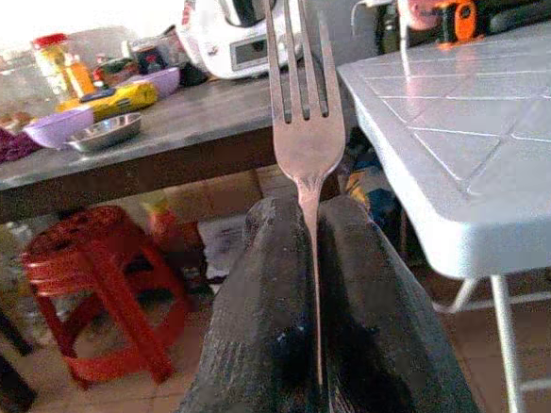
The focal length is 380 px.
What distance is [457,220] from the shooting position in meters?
0.242

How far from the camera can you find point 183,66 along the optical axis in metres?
1.128

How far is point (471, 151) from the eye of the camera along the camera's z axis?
333 millimetres

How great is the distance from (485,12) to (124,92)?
82.0 cm

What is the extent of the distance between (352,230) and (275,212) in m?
0.018

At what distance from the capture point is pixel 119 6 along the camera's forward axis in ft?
3.826

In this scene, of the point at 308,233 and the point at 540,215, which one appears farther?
the point at 540,215

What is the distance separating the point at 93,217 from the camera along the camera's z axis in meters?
1.085

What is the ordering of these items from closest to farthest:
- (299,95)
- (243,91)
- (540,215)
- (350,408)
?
(350,408) < (299,95) < (540,215) < (243,91)

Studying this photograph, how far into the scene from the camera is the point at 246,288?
65 mm

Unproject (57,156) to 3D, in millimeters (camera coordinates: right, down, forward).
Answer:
(-446, -103, 775)

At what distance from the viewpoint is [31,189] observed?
70.7cm

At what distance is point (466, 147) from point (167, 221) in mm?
1116

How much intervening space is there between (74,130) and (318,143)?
807mm

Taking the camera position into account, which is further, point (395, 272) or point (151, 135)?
point (151, 135)

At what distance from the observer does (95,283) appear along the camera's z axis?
3.175 ft

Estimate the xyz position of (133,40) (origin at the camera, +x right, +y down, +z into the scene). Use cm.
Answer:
(-45.2, -53.0, 120.6)
